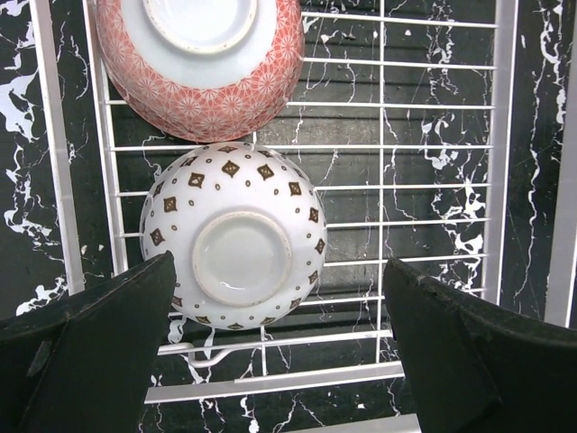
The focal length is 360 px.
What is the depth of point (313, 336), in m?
0.269
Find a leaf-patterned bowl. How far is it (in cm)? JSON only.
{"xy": [237, 214], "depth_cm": 16.8}
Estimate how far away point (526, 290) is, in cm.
32.6
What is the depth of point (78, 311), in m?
0.086
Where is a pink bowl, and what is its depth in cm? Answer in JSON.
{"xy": [213, 87], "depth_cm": 16.8}
